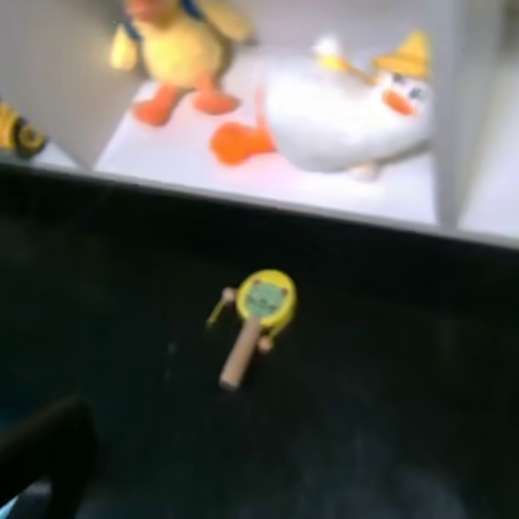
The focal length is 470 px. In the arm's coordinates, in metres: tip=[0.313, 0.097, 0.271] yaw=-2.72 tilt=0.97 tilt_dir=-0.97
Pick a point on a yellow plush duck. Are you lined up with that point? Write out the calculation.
Yellow plush duck: at (173, 28)
Where the gripper would land if lowered vertically: (415, 468)
Gap right in the image ≈ -0.158 m
Gap up in the image ≈ 0.310 m
Image right, in the arm's axes = (cos(yaw), sin(yaw)) = (cos(-2.72), sin(-2.72)) = (-0.912, -0.409)
Image up, in the arm's axes = (-sin(yaw), cos(yaw)) = (0.409, -0.912)
Move = gap right × image right + gap up × image up = -0.158 × (-0.912, -0.409) + 0.310 × (0.409, -0.912) = (0.271, -0.218) m
Goal = tip + move = (0.313, 0.097) + (0.271, -0.218) = (0.584, -0.121) m
Length of the move = √(0.271² + (-0.218)²) = 0.348 m
Lined up (within 0.02 m)? 0.348 ≥ 0.02, so no
